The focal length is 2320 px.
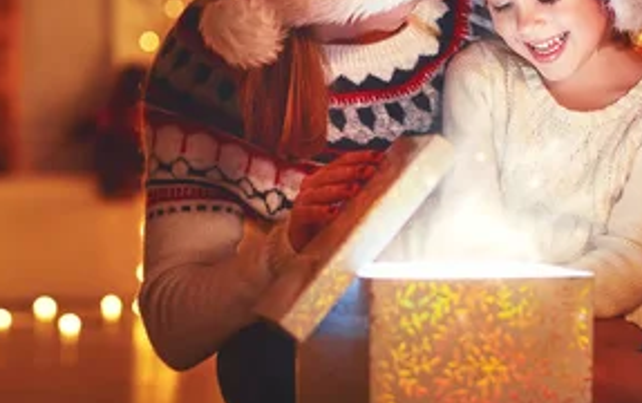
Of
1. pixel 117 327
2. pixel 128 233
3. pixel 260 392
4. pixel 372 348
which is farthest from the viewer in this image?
pixel 128 233

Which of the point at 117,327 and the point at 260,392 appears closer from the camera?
the point at 260,392

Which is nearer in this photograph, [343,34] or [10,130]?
[343,34]

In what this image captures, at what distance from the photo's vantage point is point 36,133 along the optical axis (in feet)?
17.3

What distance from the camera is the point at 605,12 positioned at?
2360 mm

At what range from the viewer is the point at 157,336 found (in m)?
2.44

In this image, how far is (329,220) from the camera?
7.36 ft

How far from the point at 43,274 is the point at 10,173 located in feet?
1.28

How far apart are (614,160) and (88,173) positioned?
3.04 m

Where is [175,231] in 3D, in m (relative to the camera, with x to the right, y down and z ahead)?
(-0.15, 0.03, 2.41)

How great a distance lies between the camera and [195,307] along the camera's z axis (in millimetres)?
2369

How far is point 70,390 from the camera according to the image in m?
3.30

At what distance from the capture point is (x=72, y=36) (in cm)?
530

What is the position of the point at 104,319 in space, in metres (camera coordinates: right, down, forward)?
(-0.41, 0.22, 4.38)

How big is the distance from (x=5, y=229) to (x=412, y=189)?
9.45 ft

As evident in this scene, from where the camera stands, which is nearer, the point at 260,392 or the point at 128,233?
the point at 260,392

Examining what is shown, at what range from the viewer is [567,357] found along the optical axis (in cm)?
223

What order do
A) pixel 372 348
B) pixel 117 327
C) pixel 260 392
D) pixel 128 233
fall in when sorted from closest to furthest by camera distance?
1. pixel 372 348
2. pixel 260 392
3. pixel 117 327
4. pixel 128 233

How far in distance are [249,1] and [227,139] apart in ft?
0.51

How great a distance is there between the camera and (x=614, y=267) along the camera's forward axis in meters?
2.33

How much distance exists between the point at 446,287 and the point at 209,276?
289 mm

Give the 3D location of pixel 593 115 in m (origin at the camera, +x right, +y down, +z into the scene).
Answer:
(0.27, -0.09, 2.35)

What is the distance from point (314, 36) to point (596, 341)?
425 mm
